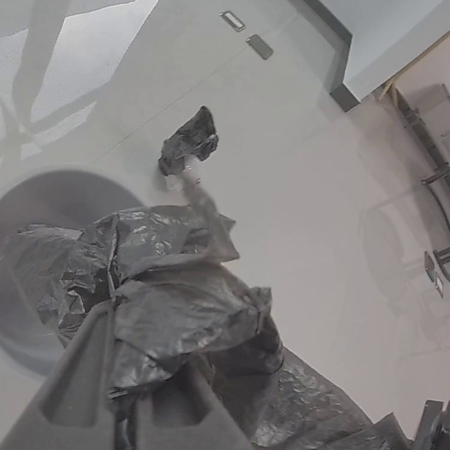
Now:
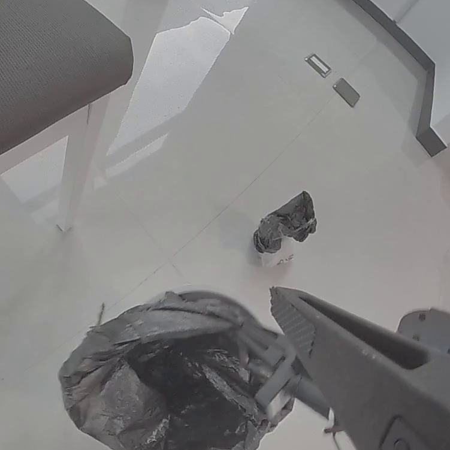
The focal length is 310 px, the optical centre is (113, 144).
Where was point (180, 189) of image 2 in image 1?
[82, 115]
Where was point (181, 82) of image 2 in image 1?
[90, 21]
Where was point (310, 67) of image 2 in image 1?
[224, 21]
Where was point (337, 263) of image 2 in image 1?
[249, 195]
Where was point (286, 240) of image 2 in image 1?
[189, 159]
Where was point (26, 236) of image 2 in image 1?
out of view
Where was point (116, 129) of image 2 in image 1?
[19, 58]
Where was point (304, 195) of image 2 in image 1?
[204, 110]
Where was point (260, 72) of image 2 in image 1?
[173, 21]
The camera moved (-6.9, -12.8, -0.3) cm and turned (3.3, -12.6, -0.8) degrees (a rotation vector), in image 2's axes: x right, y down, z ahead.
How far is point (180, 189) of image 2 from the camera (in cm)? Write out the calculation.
Match in image 1: (82, 115)
Lens distortion: small
With the camera's turn undone = (82, 115) rotated by (-3.3, 12.6, 0.8) degrees = (151, 133)
Parallax in y = 133 - 189 = -56 px
Pixels from centre = 133 - 144 = -11 px
Depth = (focal length * move down - pixels from centre * move ahead) / parallax = (310 * (-12.8) - (-11) * (-0.3)) / (-56) = (-3968 - 3.3) / (-56) = -3971.3 / (-56) = 70.9 cm
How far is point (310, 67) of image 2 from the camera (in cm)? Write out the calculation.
Match in image 1: (224, 21)
Lens distortion: too large to triangulate
Depth ~ 114.5 cm
